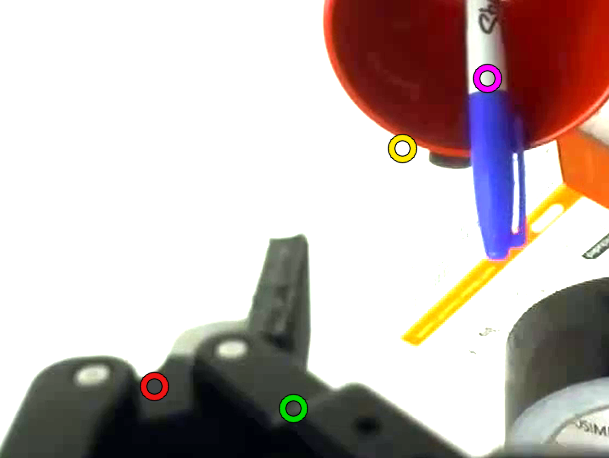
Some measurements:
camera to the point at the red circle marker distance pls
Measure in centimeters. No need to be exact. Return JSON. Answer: {"answer_cm": 12}
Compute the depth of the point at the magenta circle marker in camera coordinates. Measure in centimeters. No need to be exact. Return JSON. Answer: {"answer_cm": 24}
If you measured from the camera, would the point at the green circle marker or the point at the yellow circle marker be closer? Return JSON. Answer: {"answer": "point at the green circle marker"}
